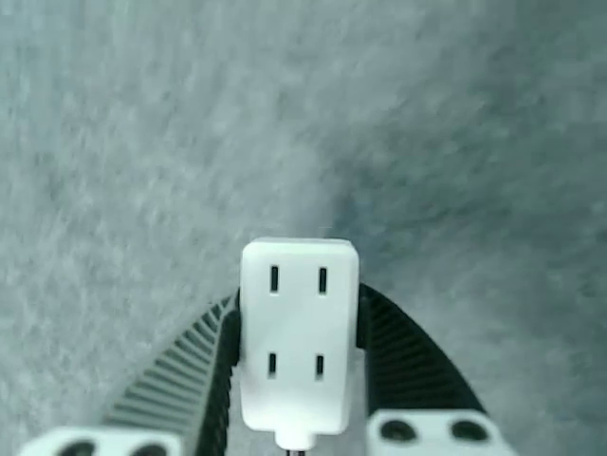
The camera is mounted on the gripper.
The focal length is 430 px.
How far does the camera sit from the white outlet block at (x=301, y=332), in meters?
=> 0.113
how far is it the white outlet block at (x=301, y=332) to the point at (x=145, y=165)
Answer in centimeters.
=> 10.3
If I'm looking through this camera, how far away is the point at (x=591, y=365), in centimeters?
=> 16.2
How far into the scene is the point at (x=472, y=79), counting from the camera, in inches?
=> 5.8
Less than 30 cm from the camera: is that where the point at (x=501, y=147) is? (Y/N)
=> Y
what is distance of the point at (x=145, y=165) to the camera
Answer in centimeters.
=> 17.4
